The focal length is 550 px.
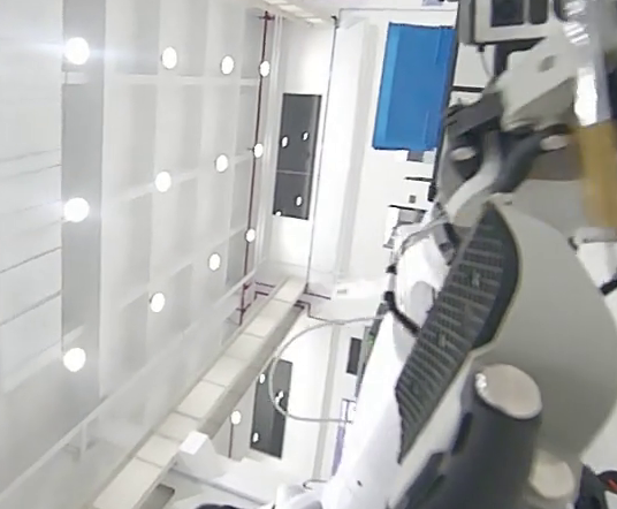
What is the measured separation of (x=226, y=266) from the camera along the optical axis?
22.654ft

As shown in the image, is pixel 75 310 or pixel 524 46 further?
pixel 75 310

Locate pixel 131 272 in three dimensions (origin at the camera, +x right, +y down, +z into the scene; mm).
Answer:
(-1688, 177, 5326)

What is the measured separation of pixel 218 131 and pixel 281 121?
41.29 inches

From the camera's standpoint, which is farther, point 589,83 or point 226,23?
point 226,23

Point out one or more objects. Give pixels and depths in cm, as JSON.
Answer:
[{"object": "padlock", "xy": [600, 161], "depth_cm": 19.1}]

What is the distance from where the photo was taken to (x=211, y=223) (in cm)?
646.0

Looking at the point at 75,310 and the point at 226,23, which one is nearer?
the point at 75,310

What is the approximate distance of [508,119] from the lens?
21.3 cm

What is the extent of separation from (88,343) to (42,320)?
2.137 feet

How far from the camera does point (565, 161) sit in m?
0.230

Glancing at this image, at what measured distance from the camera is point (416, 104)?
2.014 metres

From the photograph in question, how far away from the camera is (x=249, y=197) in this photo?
7.178 m

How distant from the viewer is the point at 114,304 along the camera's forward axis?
5155 mm

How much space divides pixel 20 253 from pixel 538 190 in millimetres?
4458

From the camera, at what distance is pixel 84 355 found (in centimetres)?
488.1

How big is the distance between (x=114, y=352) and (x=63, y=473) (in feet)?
3.956

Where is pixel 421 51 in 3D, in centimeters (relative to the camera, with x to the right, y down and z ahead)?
(39.1, -69.9, 198.4)
